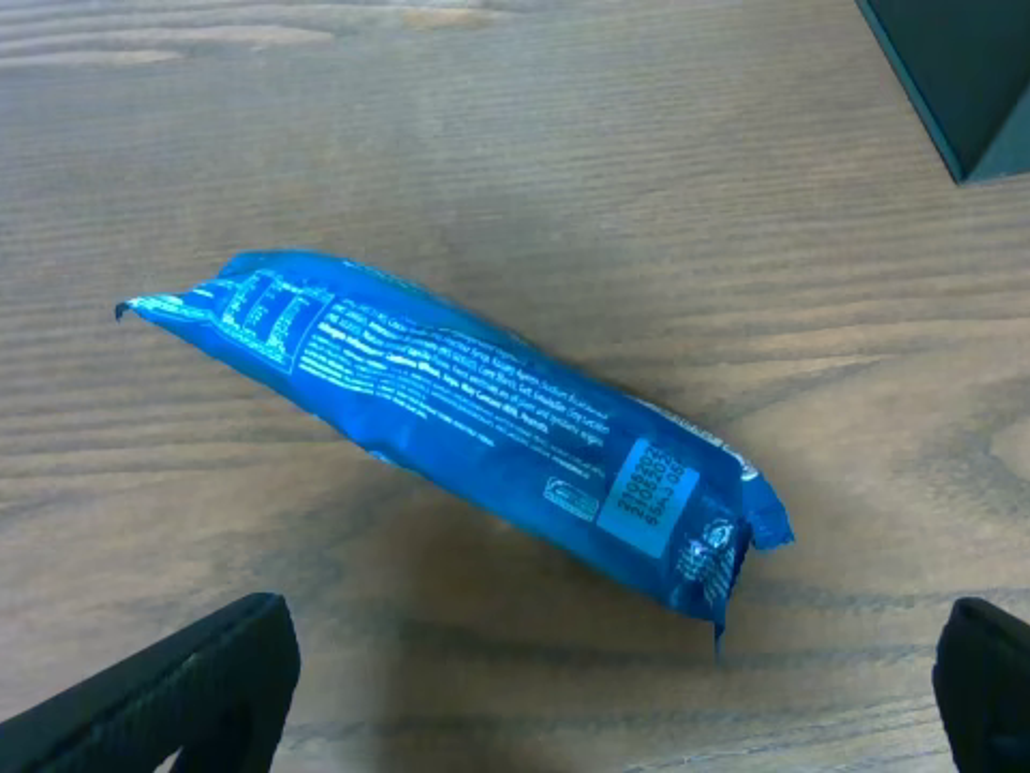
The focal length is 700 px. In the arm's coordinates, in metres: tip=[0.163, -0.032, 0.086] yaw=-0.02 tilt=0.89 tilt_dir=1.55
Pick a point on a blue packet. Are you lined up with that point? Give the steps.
Blue packet: at (593, 469)
Where the gripper would land if lowered vertically: (605, 673)
Error right in the image ~ -0.004 m
Error up in the image ~ 0.043 m
Image right, in the arm's axes = (cos(yaw), sin(yaw)) = (cos(-0.02), sin(-0.02)) = (1.000, -0.020)
Image up, in the arm's axes = (-sin(yaw), cos(yaw)) = (0.020, 1.000)
Move = error right * image right + error up * image up = -0.004 * (1.000, -0.020) + 0.043 * (0.020, 1.000) = (-0.003, 0.043) m
New position = tip + move = (0.163, -0.032) + (-0.003, 0.043) = (0.160, 0.011) m
Length of the move = sqrt((-0.003)**2 + 0.043**2) = 0.043 m
Lined up (within 0.02 m)? 0.043 >= 0.02, so no
